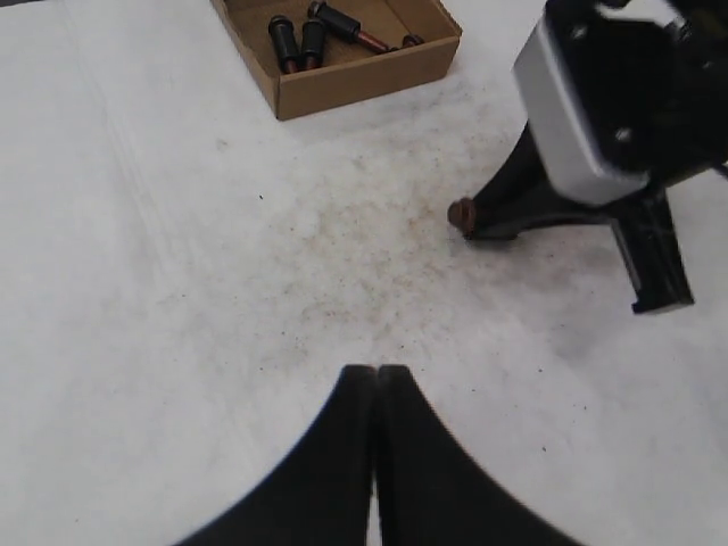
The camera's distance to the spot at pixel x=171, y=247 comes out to fourteen inches.
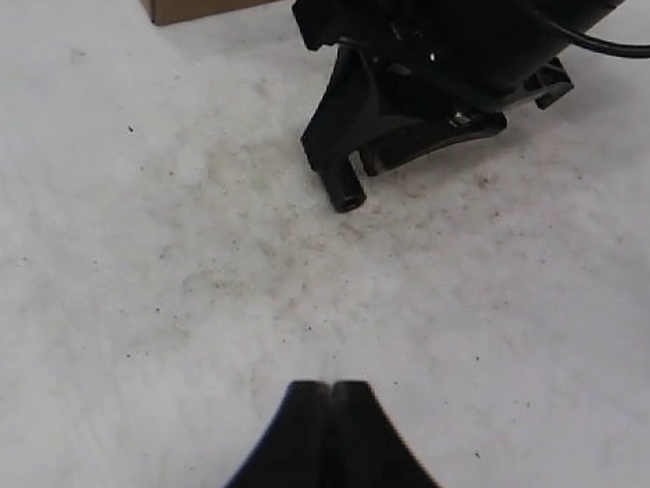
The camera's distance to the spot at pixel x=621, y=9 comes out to nineteen inches.
